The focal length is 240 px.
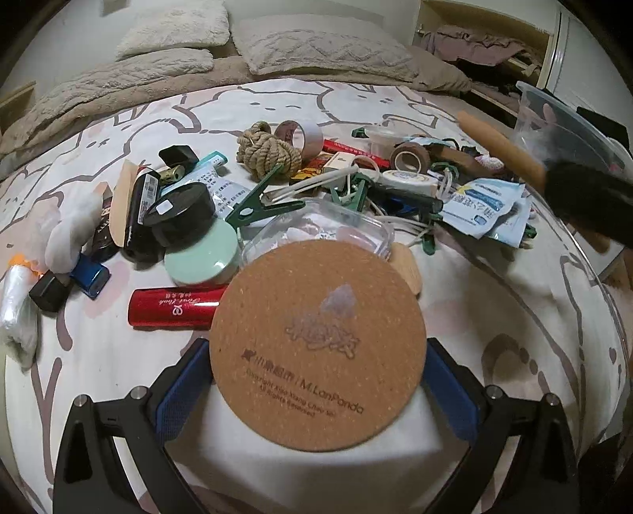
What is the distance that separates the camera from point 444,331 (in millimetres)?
126

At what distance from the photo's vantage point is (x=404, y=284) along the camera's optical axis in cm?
10.2

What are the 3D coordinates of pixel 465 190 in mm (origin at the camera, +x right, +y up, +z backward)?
(148, 79, -194)

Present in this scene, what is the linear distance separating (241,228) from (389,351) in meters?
0.12

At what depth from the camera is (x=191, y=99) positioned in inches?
14.32

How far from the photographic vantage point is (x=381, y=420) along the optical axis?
0.260 feet

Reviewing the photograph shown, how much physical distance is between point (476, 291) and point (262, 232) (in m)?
0.15

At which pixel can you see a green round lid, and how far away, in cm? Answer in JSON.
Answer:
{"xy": [202, 253], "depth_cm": 13.2}

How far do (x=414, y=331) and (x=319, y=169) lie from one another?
161mm

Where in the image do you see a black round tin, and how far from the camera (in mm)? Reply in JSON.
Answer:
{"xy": [180, 214], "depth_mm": 123}

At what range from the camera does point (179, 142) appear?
24.8 cm

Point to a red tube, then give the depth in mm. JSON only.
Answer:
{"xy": [174, 307], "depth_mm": 112}

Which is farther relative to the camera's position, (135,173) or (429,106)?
(429,106)

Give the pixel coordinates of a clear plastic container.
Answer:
(570,127)

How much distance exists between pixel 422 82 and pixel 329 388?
3.538 ft

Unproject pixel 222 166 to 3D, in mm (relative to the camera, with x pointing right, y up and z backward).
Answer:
(-91, 105, -213)

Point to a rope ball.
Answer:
(269, 154)

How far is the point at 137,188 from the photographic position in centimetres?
14.0

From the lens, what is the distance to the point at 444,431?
0.291 feet

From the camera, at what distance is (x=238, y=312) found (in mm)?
101

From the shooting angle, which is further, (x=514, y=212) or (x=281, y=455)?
(x=514, y=212)

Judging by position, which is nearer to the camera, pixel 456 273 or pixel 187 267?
pixel 187 267
